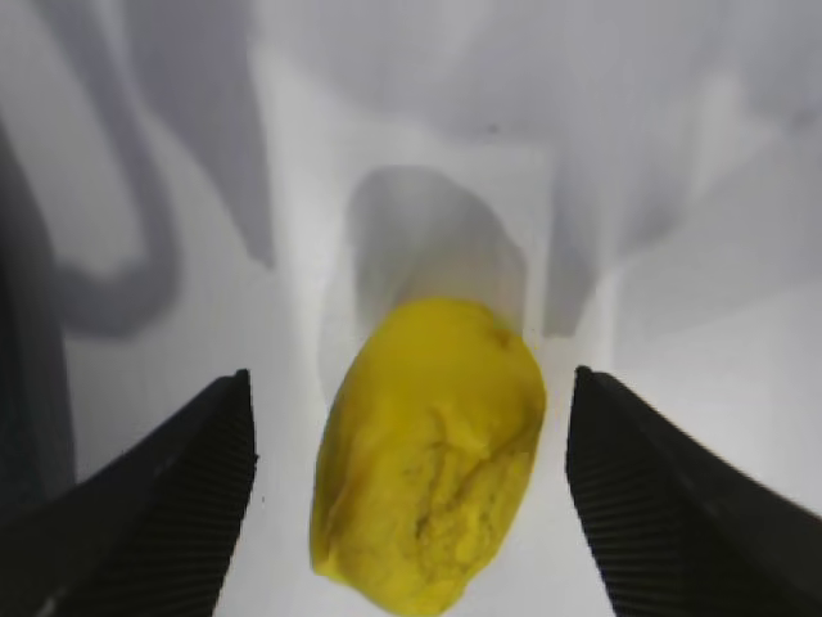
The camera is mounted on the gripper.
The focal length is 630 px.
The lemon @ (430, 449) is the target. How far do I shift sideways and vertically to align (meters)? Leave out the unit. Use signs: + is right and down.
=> [0.004, 0.001]
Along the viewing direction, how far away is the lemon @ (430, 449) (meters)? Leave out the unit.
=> 0.115
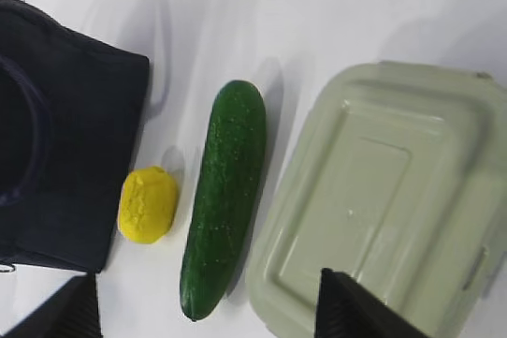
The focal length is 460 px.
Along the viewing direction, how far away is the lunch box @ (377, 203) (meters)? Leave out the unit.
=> 0.201
